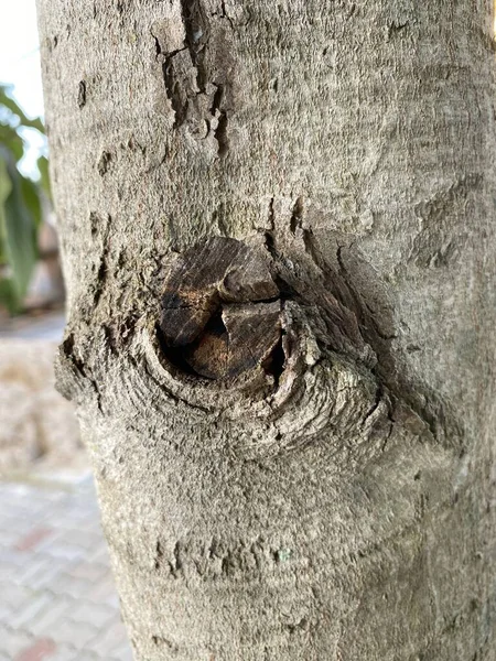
Prompt: How far does the camera sit from the spot at (452, 549)?
[A] 1.4m
[B] 0.7m
Response: A

Prompt: Which one is less deep in the scene, the spot at (475, 46) or the paving stone located at (75, 634)?
[A] the spot at (475, 46)
[B] the paving stone located at (75, 634)
Response: A

Prompt: Straight-line distance, the spot at (333, 326) to the paving stone located at (75, 634)?
[A] 6.3m
[B] 3.8m
[C] 2.3m
[D] 1.4m
Response: C

Prompt: please estimate depth for the spot at (333, 326)
[A] 2.3m
[B] 1.3m
[C] 0.8m
[D] 4.1m
Response: B

